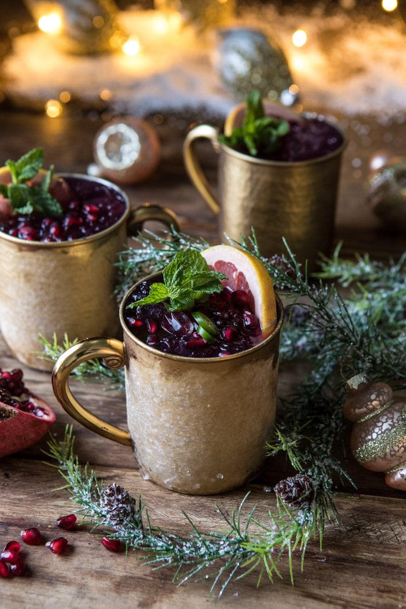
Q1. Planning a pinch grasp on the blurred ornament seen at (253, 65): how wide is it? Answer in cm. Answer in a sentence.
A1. Edge to edge, the blurred ornament seen at (253, 65) spans 6 centimeters.

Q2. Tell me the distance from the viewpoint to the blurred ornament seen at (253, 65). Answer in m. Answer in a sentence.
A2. In this image, the depth of the blurred ornament seen at (253, 65) is roughly 0.92 meters.

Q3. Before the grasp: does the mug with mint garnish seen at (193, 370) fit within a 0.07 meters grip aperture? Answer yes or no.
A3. No.

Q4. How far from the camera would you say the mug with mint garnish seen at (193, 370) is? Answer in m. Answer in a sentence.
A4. The camera sees the mug with mint garnish seen at (193, 370) at a depth of 0.50 meters.

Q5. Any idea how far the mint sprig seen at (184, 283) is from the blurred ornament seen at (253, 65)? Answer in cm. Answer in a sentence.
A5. In the real scene, the mint sprig seen at (184, 283) and the blurred ornament seen at (253, 65) are separated by 45 centimeters, point to point.

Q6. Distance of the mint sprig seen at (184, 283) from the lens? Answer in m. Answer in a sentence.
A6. Seen from the camera, the mint sprig seen at (184, 283) lies at a depth of 0.53 meters.

